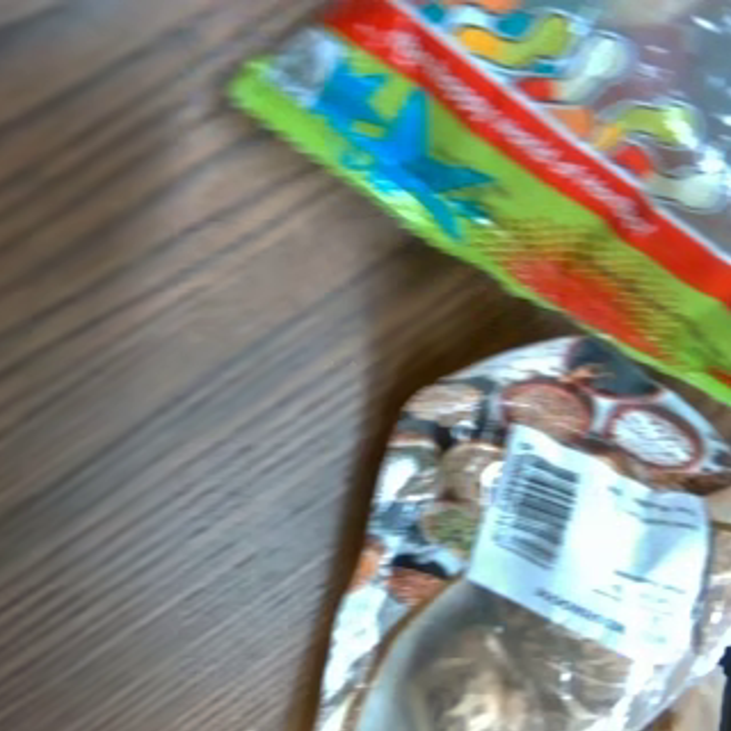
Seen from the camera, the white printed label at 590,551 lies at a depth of 159mm.
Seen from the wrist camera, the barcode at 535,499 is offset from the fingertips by 46mm to the right.
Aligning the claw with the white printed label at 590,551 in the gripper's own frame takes 57mm to the right and 24mm down.
